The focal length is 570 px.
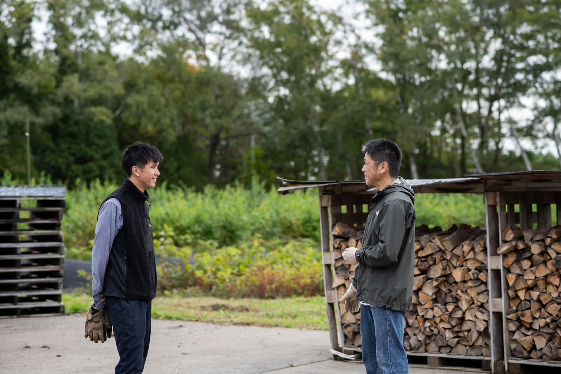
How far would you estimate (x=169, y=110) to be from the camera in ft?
127

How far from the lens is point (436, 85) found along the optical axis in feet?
114

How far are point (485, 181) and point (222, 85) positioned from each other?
38109 mm

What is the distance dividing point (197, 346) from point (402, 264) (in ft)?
13.5

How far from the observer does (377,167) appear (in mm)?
3738

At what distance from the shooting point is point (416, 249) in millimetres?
6020

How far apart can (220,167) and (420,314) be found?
157 feet

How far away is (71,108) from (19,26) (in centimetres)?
575

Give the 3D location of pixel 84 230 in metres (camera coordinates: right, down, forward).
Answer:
(-5.76, 1.28, 16.70)

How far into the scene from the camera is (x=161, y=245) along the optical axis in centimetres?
1342

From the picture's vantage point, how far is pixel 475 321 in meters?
5.66

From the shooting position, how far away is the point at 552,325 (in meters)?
5.25

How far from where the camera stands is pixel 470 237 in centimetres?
596

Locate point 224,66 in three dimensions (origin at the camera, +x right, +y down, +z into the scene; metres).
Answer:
(-4.27, -9.24, 43.41)

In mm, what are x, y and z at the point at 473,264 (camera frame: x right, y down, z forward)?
(1935, 782, 5711)

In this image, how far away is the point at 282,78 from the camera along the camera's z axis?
40.3 metres

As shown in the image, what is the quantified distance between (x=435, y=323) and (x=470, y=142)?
28.7 metres

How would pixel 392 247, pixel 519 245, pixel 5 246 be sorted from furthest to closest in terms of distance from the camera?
pixel 5 246
pixel 519 245
pixel 392 247

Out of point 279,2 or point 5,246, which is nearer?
point 5,246

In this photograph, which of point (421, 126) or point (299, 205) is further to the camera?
point (421, 126)

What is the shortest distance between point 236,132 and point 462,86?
1898 cm

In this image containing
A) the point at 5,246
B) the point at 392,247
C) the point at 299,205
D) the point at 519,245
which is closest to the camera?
the point at 392,247

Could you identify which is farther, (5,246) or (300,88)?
(300,88)
